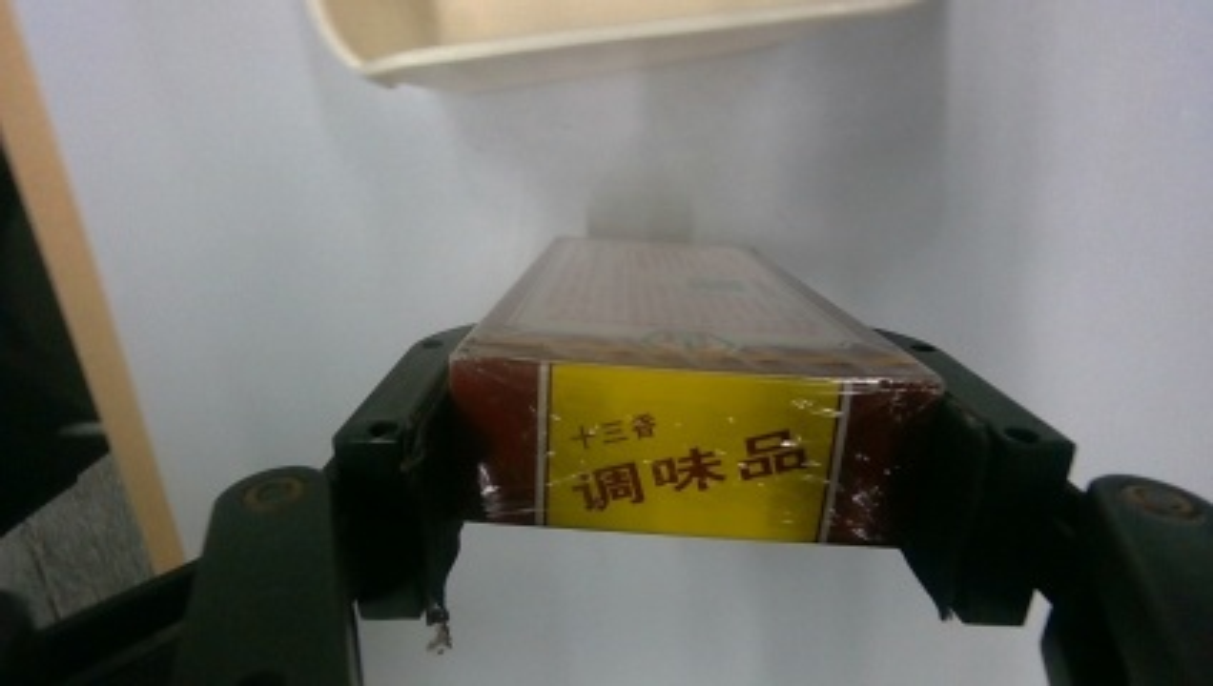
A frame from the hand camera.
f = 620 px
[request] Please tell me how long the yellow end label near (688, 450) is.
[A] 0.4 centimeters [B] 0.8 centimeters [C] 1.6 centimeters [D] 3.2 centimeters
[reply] [D] 3.2 centimeters
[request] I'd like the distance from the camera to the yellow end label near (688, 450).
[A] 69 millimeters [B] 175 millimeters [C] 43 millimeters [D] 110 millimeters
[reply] [A] 69 millimeters
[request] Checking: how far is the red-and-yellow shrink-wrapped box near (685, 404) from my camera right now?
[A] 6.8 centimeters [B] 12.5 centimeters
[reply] [A] 6.8 centimeters
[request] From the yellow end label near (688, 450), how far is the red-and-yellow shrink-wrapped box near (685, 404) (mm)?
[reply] 5 millimeters
